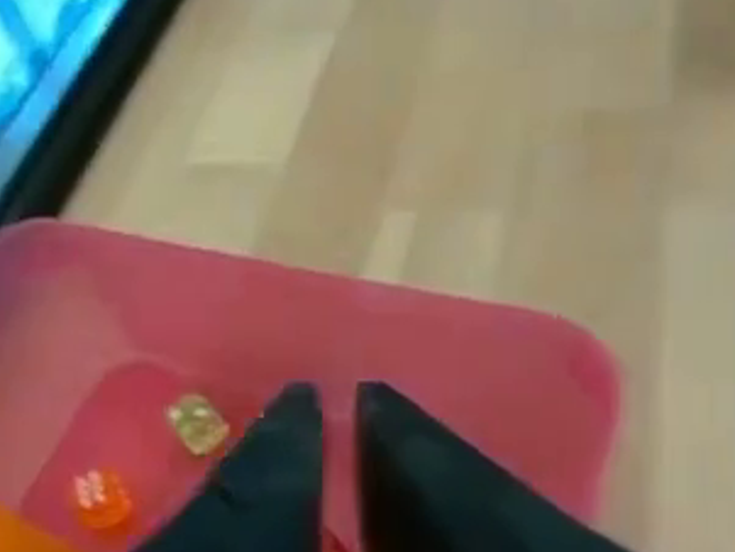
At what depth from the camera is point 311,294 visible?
0.226 metres

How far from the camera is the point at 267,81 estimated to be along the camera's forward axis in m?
0.376

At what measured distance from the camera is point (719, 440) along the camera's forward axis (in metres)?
0.232

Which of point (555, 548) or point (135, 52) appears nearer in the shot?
point (555, 548)

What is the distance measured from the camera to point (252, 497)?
0.234ft

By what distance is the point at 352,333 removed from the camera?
9.06 inches

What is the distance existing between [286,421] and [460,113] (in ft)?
0.858

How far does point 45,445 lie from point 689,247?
227 millimetres

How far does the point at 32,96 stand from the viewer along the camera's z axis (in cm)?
196.6

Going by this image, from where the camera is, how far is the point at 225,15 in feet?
1.377

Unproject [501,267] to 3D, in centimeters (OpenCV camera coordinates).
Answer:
(4.5, -0.3, 28.2)

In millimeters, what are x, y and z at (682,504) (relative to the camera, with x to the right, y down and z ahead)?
(82, 61, 223)

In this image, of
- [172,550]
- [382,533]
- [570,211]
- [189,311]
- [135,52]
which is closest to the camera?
[172,550]

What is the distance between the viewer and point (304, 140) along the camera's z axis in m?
0.345

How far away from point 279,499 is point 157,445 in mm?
202

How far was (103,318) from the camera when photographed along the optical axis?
0.864 feet

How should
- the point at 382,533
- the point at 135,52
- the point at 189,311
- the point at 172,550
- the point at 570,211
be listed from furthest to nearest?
the point at 135,52
the point at 570,211
the point at 189,311
the point at 382,533
the point at 172,550

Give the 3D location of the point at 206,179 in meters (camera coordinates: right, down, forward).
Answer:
(-0.072, -0.042, 0.342)

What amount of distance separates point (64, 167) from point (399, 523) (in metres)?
0.314

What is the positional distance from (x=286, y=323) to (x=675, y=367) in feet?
0.377

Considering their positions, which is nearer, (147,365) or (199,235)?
(147,365)

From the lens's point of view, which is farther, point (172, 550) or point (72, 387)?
point (72, 387)

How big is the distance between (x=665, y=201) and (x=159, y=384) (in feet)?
0.607
